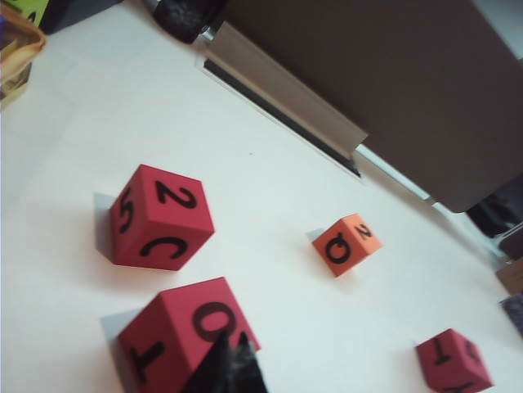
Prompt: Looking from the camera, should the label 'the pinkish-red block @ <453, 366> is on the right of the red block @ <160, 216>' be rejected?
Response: no

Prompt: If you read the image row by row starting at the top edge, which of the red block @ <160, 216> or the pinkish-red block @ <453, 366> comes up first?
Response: the red block

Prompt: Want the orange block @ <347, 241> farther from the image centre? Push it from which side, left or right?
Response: left

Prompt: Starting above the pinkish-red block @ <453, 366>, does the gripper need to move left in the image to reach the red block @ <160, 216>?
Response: yes

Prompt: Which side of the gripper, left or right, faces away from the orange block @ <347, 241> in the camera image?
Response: left

